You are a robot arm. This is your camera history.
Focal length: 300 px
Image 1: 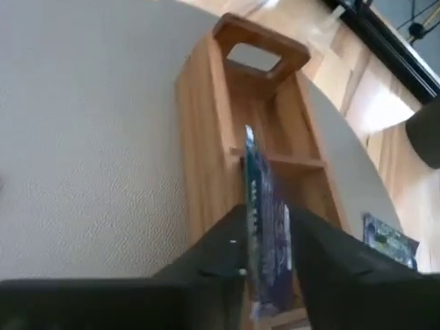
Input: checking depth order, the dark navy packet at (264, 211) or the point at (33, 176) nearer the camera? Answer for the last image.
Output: The dark navy packet at (264, 211) is closest.
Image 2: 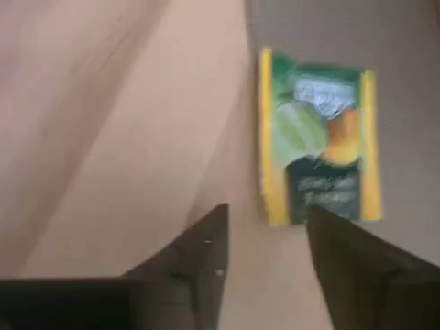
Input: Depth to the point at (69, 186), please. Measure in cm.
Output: Roughly 10.5 cm from the viewpoint.
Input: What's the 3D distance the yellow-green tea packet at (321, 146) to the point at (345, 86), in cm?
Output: Estimated: 3.3 cm.
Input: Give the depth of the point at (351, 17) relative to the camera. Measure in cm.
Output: The point at (351, 17) sits about 15.8 cm away.
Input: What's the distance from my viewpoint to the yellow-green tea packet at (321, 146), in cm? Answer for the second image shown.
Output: Roughly 13.2 cm.
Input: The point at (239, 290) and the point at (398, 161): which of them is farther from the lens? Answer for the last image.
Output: The point at (398, 161) is the more distant one.
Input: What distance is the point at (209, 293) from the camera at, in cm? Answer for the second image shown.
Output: It's roughly 6.9 cm from the lens.
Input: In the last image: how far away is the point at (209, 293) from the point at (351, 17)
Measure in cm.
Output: Around 16.1 cm.
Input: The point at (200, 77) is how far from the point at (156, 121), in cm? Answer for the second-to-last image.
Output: It's about 4.1 cm.
